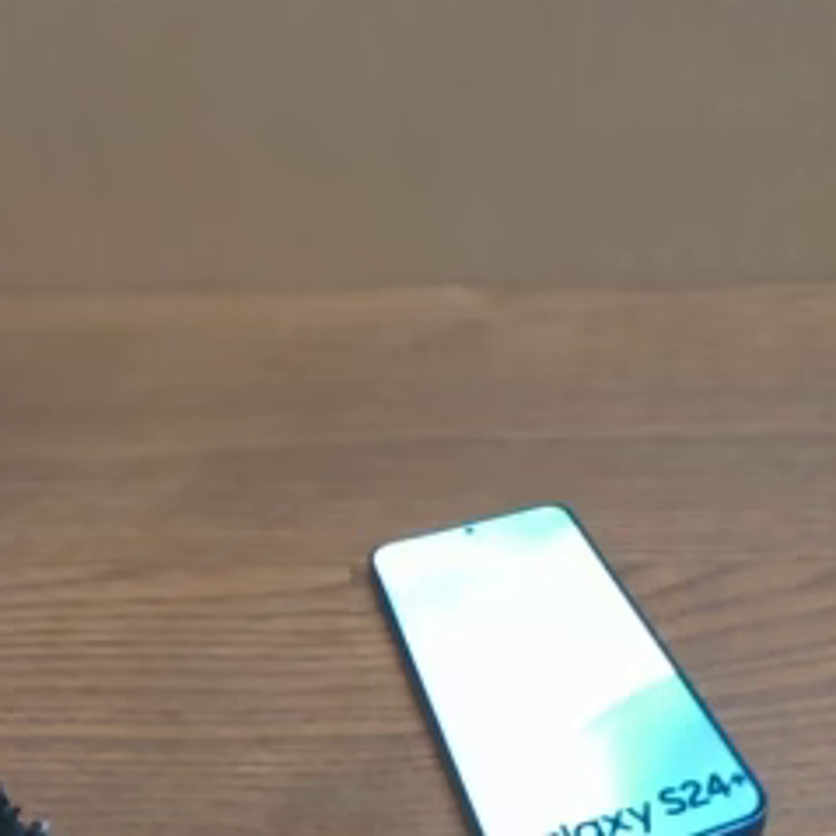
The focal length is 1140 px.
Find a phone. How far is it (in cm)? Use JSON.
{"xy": [610, 785], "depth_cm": 30.5}
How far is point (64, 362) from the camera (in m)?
0.554
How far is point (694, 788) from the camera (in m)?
0.304
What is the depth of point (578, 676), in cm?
34.1
